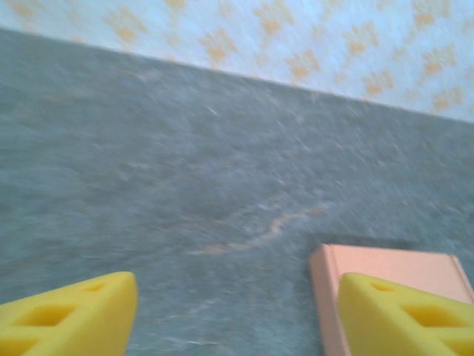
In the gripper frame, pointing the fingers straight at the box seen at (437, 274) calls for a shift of 8.0 inches right and 5.6 inches down.
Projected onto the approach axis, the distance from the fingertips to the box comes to 6.1 inches.
